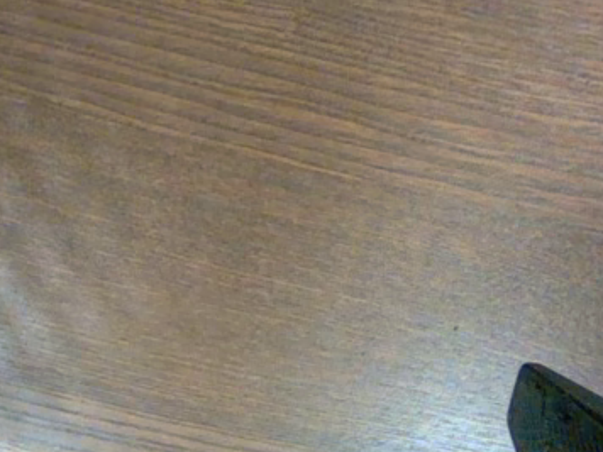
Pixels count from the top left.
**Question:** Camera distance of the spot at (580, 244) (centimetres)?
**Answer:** Looks like 24.4 centimetres.

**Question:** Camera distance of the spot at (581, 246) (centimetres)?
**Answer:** Looks like 24.4 centimetres.

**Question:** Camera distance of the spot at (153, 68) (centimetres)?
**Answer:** Looks like 23.2 centimetres.

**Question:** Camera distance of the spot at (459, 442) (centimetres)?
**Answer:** Looks like 26.7 centimetres.

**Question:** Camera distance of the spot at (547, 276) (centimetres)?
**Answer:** Looks like 24.8 centimetres.

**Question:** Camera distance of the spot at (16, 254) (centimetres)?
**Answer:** Looks like 25.3 centimetres.

